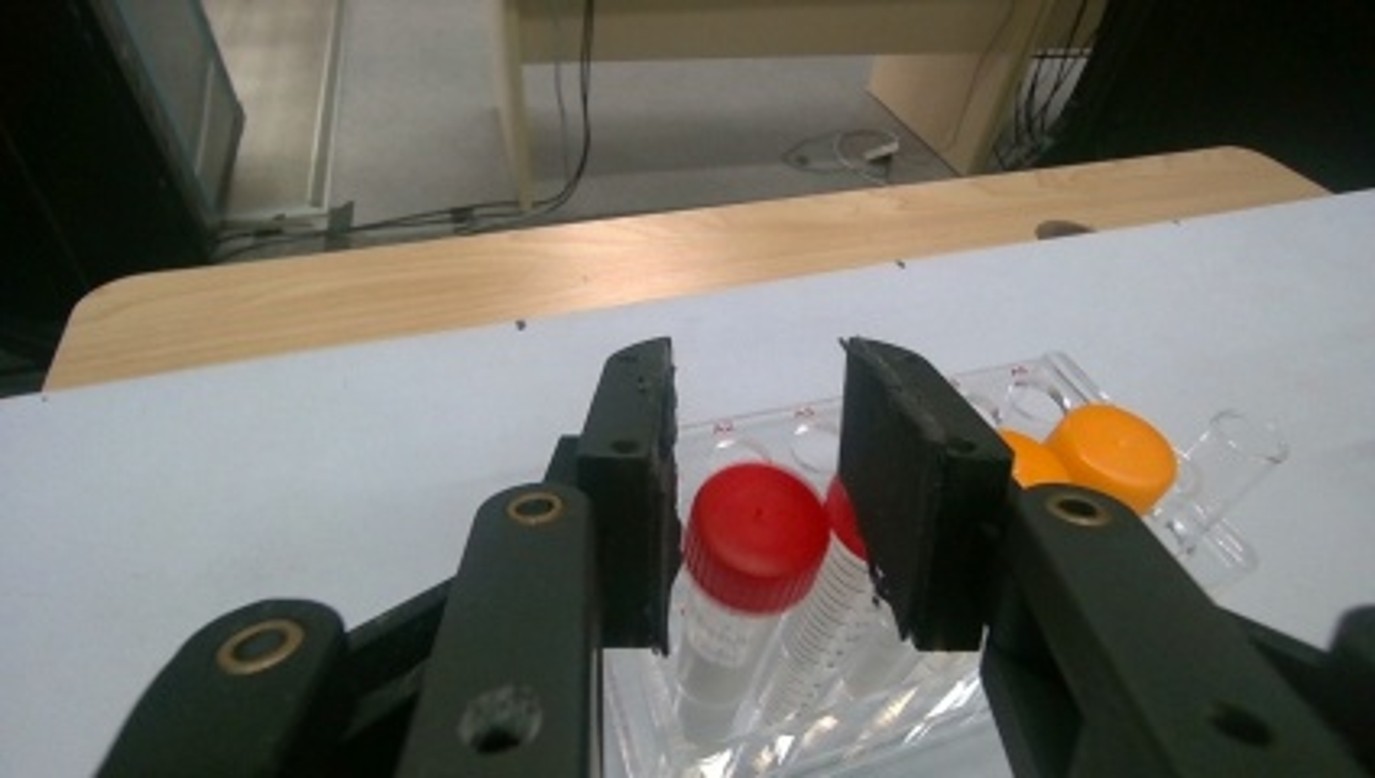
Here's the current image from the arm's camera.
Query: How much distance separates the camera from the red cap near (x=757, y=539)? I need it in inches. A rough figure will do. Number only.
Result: 3
